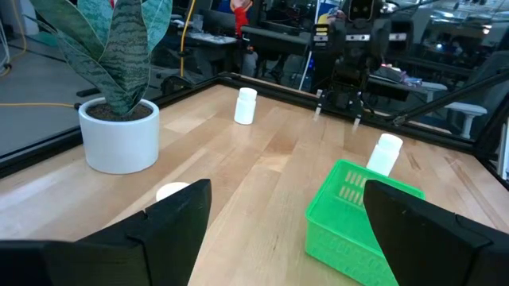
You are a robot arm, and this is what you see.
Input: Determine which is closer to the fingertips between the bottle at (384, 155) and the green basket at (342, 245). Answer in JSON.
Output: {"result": "green basket"}
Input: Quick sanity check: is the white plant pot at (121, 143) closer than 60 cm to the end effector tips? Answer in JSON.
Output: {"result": true}
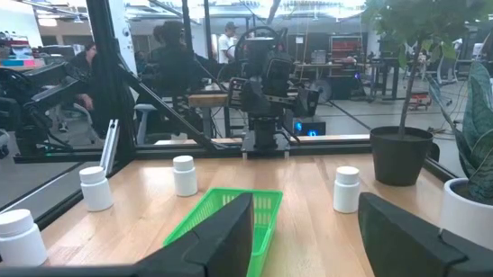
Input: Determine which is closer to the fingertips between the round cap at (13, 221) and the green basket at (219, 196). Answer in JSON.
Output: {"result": "green basket"}
